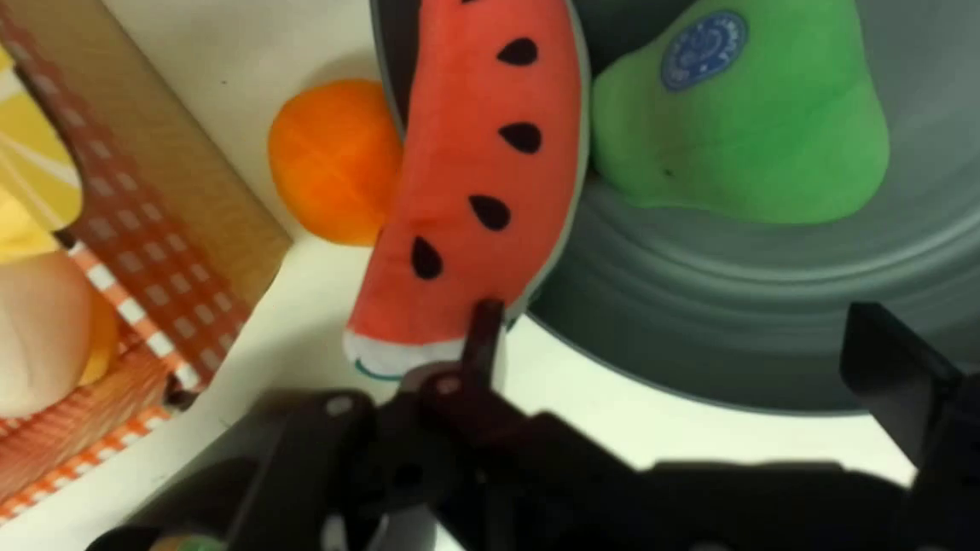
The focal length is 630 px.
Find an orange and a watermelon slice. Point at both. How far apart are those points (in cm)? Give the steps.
Orange: pixel (340, 160), depth ≈ 19.4 cm
Watermelon slice: pixel (486, 151), depth ≈ 15.9 cm
Gap across the image ≈ 4.9 cm
Depth gap = 19.4 − 15.9 = 3.5 cm
Distance = √(gap across the image² + depth gap²) = √(4.9² + 3.5²) = 6.0 cm
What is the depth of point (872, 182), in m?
0.16
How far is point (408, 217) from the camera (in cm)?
15.9
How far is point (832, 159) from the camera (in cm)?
14.9
